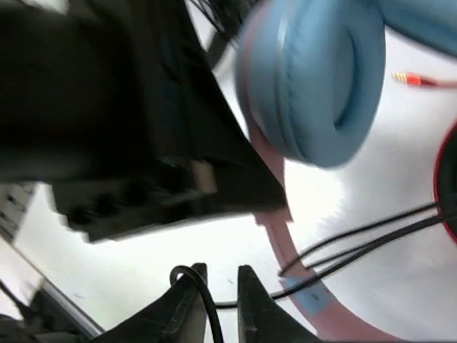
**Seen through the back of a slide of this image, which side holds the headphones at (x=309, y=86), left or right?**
left

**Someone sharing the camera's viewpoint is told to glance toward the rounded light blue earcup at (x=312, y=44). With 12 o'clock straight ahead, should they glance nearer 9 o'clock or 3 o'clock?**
3 o'clock

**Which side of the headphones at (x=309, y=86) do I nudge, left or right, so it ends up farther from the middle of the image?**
left

